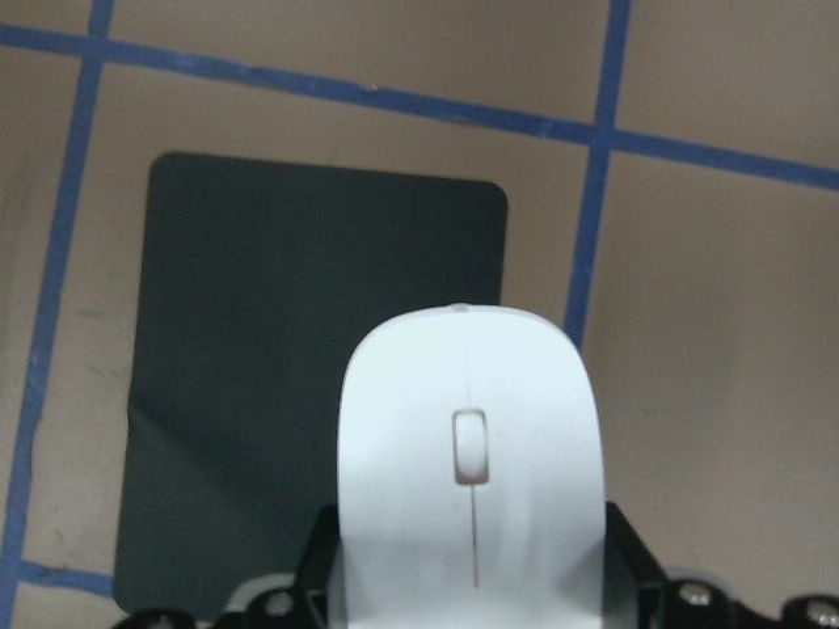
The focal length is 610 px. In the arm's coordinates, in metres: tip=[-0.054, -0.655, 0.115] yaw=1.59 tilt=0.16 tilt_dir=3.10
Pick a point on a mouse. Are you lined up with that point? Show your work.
Mouse: at (471, 444)
Going straight down, the gripper lands at: (468, 538)
Error right in the picture ≈ 0.000 m
Error up in the picture ≈ 0.028 m
Picture right, in the arm's axes = (cos(yaw), sin(yaw)) = (cos(1.59), sin(1.59)) = (-0.019, 1.000)
Picture up, in the arm's axes = (-sin(yaw), cos(yaw)) = (-1.000, -0.019)
Move = error right * picture right + error up * picture up = 0.000 * (-0.019, 1.000) + 0.028 * (-1.000, -0.019) = (-0.028, -0.001) m
Goal = tip + move = (-0.054, -0.655) + (-0.028, -0.001) = (-0.082, -0.656) m
Length of the move = sqrt((-0.028)^2 + (-0.001)^2) = 0.028 m
Lined up (within 0.02 m)? 0.028 >= 0.02, so no
